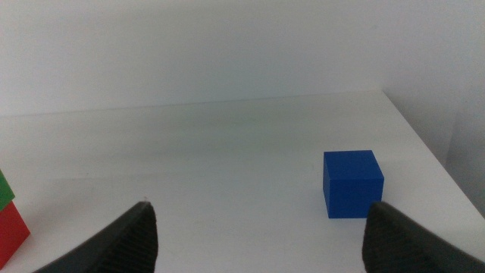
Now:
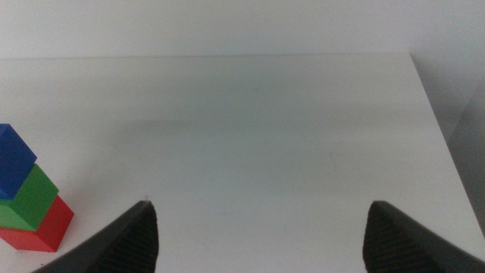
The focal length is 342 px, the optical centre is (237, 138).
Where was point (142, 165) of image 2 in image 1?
[113, 188]
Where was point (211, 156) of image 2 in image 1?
[188, 176]
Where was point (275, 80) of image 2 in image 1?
[255, 117]
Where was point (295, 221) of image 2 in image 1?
[278, 225]
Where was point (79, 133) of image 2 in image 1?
[51, 166]
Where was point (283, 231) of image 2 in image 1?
[265, 235]
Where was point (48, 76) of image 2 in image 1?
[31, 126]
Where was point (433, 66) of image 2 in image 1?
[408, 103]
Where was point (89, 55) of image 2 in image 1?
[74, 108]
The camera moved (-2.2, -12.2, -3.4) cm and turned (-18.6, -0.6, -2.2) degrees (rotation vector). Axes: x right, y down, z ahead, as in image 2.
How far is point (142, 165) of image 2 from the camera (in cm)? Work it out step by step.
Same point in image 1: (113, 188)
Lens distortion: small
With the camera's turn undone = (113, 188) rotated by (18.6, 0.6, 2.2) degrees = (116, 71)
Disparity in y = 71 − 165 = -94 px
Pixels from centre = 71 − 138 = -67 px
Depth = (focal length × move down − pixels from centre × move ahead) ÷ disparity = (342 × (-12.2) − (-67) × (-3.4)) ÷ (-94) = (-4172.4 − 227.8) ÷ (-94) = -4400.2 ÷ (-94) = 46.8 cm
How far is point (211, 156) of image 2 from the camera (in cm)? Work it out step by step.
Same point in image 1: (188, 176)
Lens distortion: small
With the camera's turn undone = (188, 176) rotated by (18.6, 0.6, 2.2) degrees = (192, 62)
Disparity in y = 62 − 156 = -94 px
Pixels from centre = 62 − 138 = -76 px
Depth = (focal length × move down − pixels from centre × move ahead) ÷ disparity = (342 × (-12.2) − (-76) × (-3.4)) ÷ (-94) = (-4172.4 − 258.4) ÷ (-94) = -4430.8 ÷ (-94) = 47.1 cm
